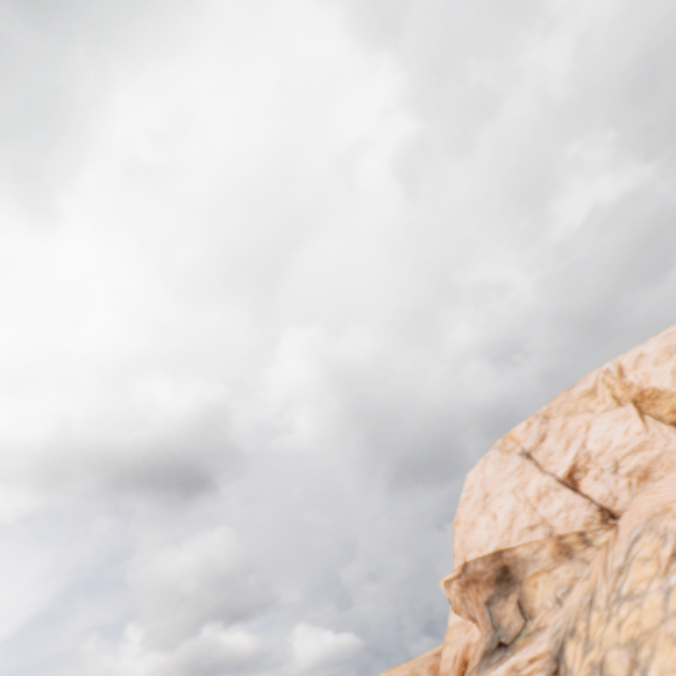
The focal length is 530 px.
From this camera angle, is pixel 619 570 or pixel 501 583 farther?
pixel 501 583

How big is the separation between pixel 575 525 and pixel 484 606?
739 centimetres

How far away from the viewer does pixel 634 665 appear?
1137 centimetres

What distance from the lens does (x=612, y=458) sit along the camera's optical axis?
3307 centimetres

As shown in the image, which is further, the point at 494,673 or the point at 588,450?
the point at 588,450

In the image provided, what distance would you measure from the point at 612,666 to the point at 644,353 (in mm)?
23465

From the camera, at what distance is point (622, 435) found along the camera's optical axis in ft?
109

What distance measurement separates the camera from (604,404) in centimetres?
3588

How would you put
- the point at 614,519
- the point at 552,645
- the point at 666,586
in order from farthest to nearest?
the point at 614,519 → the point at 552,645 → the point at 666,586

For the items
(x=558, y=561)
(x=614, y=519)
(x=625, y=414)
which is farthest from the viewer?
(x=625, y=414)

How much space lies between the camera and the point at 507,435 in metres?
43.0

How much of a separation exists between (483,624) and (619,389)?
16.7 meters

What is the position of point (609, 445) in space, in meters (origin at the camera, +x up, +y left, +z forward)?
(-6.94, -16.24, 33.82)

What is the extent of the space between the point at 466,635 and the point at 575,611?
2208 cm

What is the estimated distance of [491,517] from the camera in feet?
125

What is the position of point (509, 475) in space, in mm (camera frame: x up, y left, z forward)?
(-10440, -12325, 39481)

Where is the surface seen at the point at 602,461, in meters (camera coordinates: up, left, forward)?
(-7.93, -15.86, 33.64)

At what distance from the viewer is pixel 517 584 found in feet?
103

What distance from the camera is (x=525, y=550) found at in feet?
108

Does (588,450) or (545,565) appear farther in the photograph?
(588,450)

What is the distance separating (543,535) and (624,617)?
935 inches

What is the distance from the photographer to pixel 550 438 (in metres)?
38.8

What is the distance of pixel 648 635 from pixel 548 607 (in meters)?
17.5
